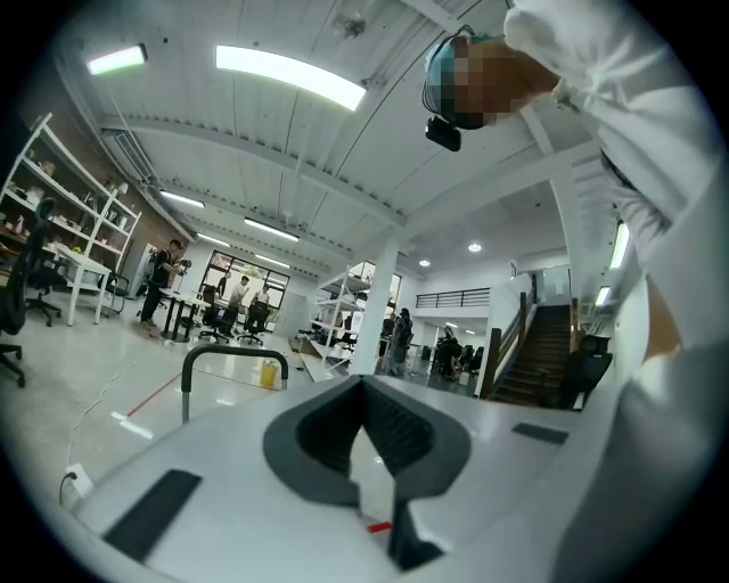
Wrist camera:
distance from camera to the cart handle seen at (235,352) = 62 cm.
straight-line distance the cart handle seen at (235,352) to point (301,222) = 326 cm.
point (456,210) z-depth = 174 cm.
point (302,157) range from camera = 160 cm.
camera range to point (301,222) = 330 cm.
point (285,226)/point (253,388) farther from lens = Point (285,226).
point (428,202) distance from lens = 213 cm.
depth of point (275,214) = 311 cm.
